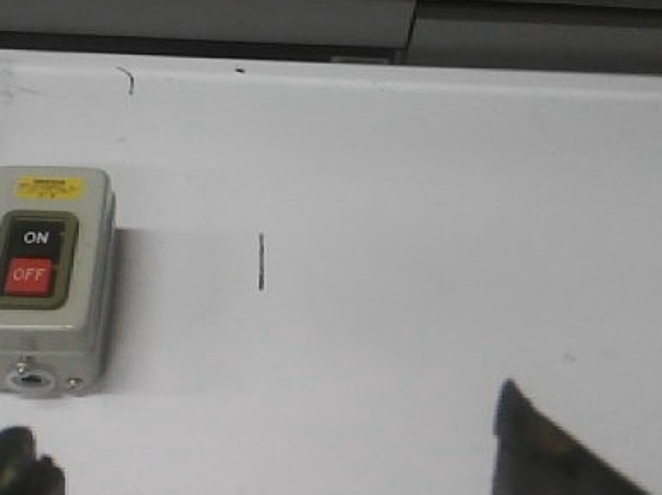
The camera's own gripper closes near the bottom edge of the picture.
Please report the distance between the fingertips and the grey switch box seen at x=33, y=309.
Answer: ~248 mm
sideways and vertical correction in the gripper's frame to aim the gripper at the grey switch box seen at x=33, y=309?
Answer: left by 96 mm, down by 73 mm
